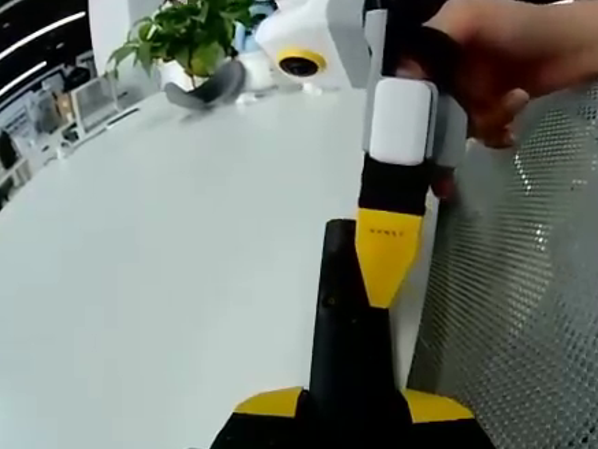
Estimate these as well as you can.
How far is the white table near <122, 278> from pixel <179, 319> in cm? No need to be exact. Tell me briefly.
8 cm

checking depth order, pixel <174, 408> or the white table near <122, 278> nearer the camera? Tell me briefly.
That would be pixel <174, 408>.

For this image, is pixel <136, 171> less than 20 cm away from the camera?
No

